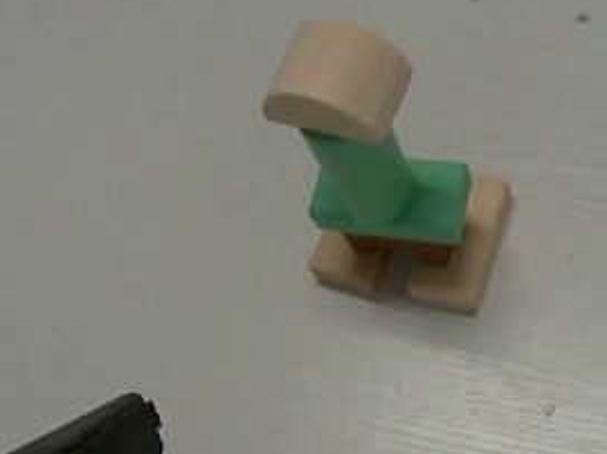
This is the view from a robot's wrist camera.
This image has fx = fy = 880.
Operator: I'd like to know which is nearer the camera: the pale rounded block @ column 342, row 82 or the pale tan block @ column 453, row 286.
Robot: the pale rounded block
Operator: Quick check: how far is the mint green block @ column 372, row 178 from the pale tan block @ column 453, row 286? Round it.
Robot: 8 centimeters
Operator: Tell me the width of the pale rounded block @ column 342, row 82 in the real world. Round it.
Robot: 4 centimeters
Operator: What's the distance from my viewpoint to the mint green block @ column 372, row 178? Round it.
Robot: 31 centimeters
